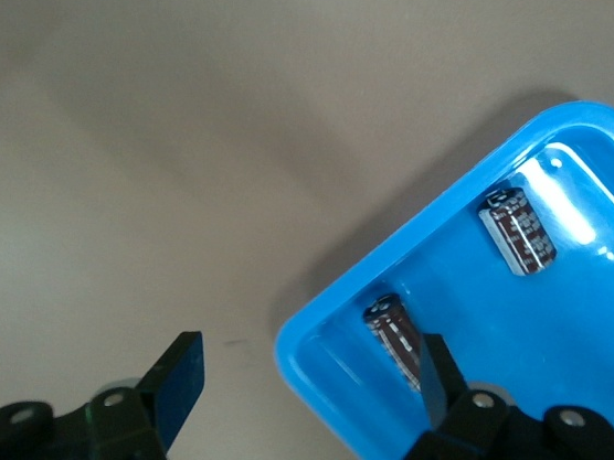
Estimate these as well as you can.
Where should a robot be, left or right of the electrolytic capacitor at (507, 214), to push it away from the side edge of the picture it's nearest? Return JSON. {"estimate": "right"}
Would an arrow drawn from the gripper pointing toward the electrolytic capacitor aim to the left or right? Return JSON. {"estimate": "right"}
